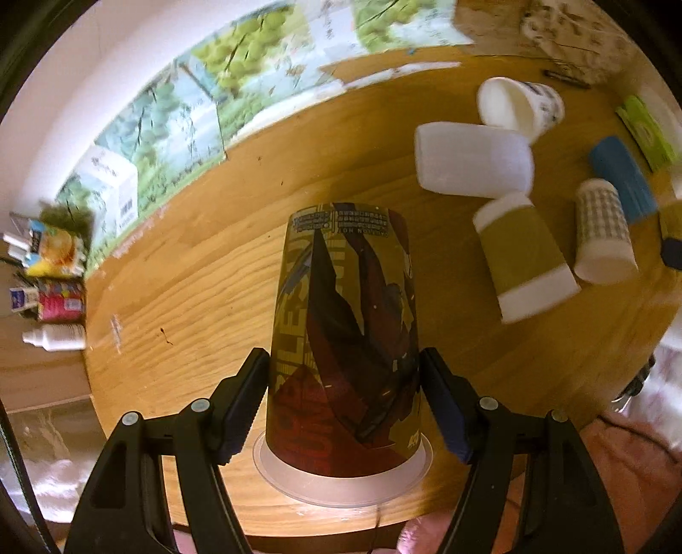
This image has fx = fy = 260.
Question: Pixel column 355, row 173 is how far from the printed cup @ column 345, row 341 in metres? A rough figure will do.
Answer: 0.13

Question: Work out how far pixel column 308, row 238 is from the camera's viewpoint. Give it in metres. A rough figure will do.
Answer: 0.09

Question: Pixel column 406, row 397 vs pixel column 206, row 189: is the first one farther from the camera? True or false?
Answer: False

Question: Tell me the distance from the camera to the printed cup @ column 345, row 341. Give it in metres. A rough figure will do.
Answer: 0.08

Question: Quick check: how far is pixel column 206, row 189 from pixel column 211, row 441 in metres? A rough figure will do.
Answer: 0.19

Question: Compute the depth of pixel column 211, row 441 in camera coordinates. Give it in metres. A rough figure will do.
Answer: 0.06

